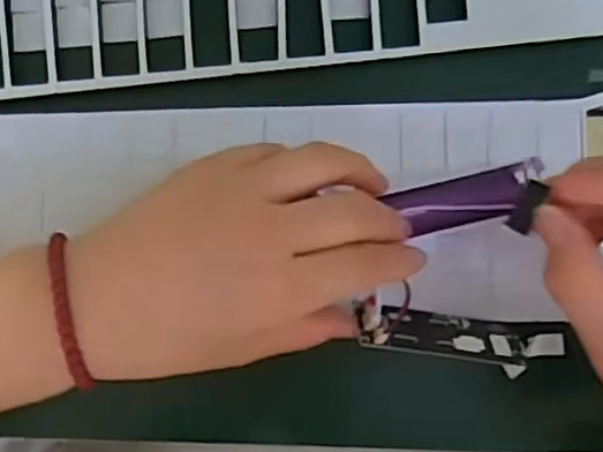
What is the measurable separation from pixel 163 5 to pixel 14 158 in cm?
10.9

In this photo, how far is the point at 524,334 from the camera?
0.38 metres

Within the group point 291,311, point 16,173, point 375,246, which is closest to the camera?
point 291,311

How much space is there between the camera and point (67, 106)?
365mm

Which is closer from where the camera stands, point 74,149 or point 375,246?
point 375,246

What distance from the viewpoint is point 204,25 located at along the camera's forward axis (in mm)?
374

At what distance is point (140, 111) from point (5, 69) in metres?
0.07

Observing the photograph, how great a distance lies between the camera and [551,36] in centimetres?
38.7

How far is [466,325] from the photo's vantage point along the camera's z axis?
0.36 meters

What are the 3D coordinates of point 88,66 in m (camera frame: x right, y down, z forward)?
(-0.108, -0.081, 0.368)

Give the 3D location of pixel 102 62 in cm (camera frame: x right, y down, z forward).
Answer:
(-10.1, -8.3, 36.9)

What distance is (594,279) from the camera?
28.4 cm

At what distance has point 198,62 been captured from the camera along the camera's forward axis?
14.65 inches

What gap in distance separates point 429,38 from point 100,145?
0.17m

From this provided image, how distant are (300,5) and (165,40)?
0.07 meters

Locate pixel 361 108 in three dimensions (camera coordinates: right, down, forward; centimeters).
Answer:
(2.9, -5.9, 37.8)

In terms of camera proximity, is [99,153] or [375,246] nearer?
[375,246]

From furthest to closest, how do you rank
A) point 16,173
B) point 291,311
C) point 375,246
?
point 16,173 > point 375,246 > point 291,311

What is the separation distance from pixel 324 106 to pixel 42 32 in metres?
0.15

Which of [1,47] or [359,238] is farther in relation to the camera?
[1,47]

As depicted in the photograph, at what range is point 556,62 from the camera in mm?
387

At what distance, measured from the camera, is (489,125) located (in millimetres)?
381
